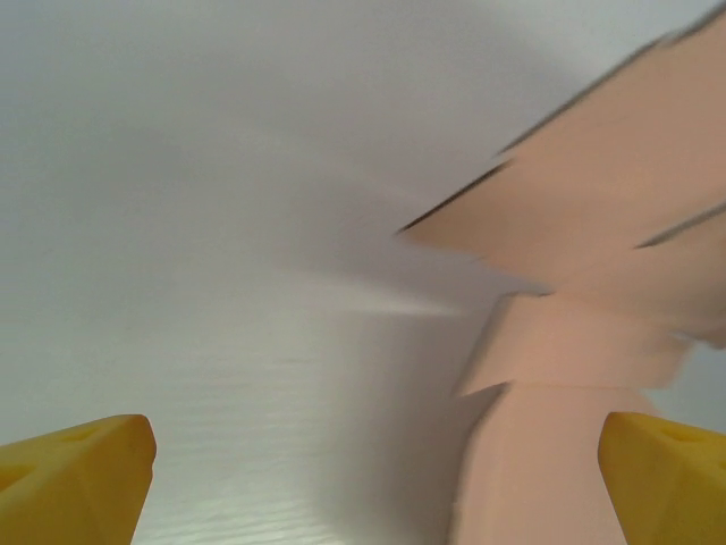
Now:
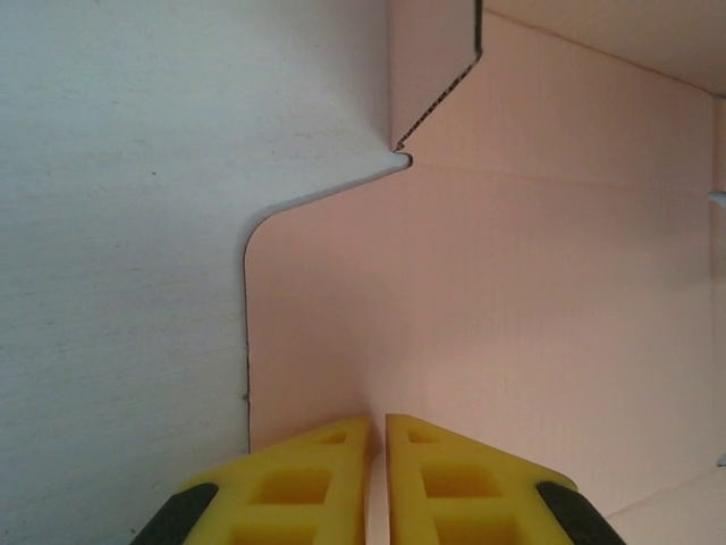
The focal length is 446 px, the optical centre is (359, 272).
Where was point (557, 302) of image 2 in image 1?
[528, 391]
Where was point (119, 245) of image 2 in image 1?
[353, 332]
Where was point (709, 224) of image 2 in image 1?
[633, 363]
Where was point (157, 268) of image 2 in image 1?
[362, 343]
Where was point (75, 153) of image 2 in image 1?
[346, 298]
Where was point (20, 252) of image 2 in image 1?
[325, 330]
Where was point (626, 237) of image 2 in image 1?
[574, 362]
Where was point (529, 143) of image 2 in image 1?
[520, 306]
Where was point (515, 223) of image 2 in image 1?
[509, 345]
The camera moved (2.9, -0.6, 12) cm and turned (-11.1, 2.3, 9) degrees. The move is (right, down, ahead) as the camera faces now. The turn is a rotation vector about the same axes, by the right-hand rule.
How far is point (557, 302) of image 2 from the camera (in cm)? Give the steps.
Match in image 1: (528, 391)
Lens distortion: small
Corrected for the turn = (528, 391) rotated by (11.1, -2.3, -9) degrees = (513, 276)
Parallax in x = 513 - 557 = -44 px
Pixels from centre = 513 - 359 = 154 px
Depth = (focal length * move right - pixels from centre * move ahead) / parallax = (446 * 2.9 - 154 * 12) / (-44) = (1293.4 - 1848) / (-44) = -554.6 / (-44) = 12.6 cm
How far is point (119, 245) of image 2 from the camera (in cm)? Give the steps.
Match in image 1: (353, 332)
Lens distortion: small
Corrected for the turn = (353, 332) rotated by (11.1, -2.3, -9) degrees = (338, 247)
Parallax in x = 338 - 119 = 219 px
Pixels from centre = 338 - 359 = -21 px
Depth = (focal length * move right - pixels from centre * move ahead) / parallax = (446 * 2.9 - (-21) * 12) / 219 = (1293.4 - (-252)) / 219 = 1545.4 / 219 = 7.1 cm
